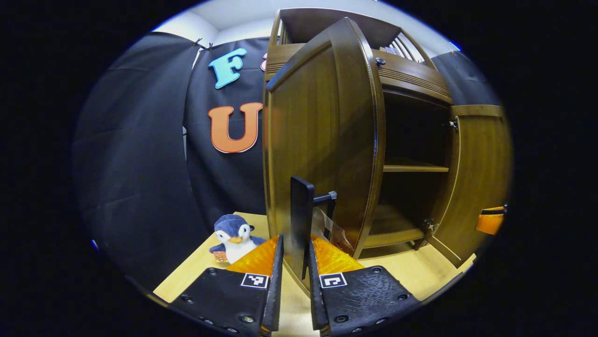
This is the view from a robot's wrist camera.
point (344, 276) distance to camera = 6.1 cm
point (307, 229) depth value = 11.1 cm
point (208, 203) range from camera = 78.0 cm
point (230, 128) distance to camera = 71.5 cm
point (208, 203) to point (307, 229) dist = 88.7 cm
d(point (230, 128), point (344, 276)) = 82.5 cm
